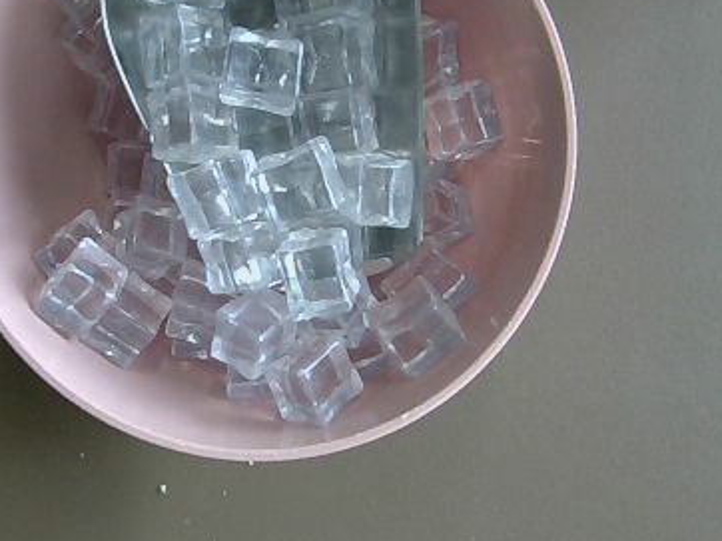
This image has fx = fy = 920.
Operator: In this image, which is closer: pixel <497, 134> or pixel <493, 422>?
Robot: Measured from the camera, the closer of pixel <497, 134> and pixel <493, 422> is pixel <497, 134>.
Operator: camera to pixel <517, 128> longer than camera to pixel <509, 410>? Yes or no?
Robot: no
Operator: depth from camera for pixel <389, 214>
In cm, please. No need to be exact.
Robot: The estimated depth of pixel <389, 214> from the camera is 30 cm.
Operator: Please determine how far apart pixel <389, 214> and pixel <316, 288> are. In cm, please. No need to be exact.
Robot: Pixel <389, 214> and pixel <316, 288> are 3 cm apart.
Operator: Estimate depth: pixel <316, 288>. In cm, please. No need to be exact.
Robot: The z-distance from the camera to pixel <316, 288> is 30 cm.
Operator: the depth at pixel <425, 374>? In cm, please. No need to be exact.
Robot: From the viewpoint of this photo, pixel <425, 374> is 31 cm away.
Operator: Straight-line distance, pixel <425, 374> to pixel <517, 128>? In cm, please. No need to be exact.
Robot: Measured in 3D, the distance from pixel <425, 374> to pixel <517, 128> is 9 cm.
